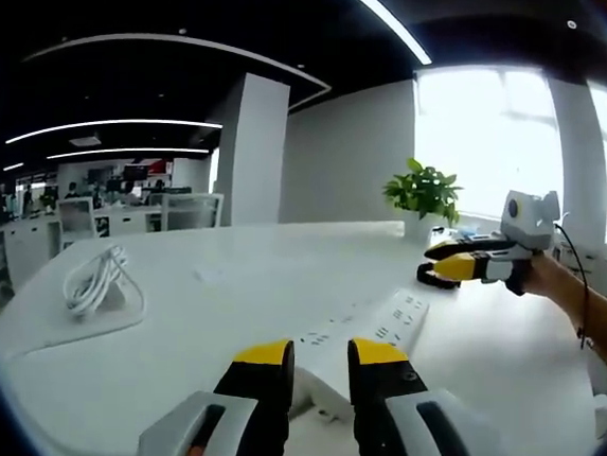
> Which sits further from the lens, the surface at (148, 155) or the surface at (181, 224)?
The surface at (148, 155) is further.
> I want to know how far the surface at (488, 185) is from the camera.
The depth is 5.1 feet.
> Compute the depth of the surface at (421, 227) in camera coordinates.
Maybe 2.7 feet.
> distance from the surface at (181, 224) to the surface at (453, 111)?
I'd say 8.9 feet.
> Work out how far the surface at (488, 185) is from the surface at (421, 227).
approx 5.0 feet
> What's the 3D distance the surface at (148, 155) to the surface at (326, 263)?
approx 18.7 feet
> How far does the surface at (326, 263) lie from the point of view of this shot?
Maybe 1.6 feet.
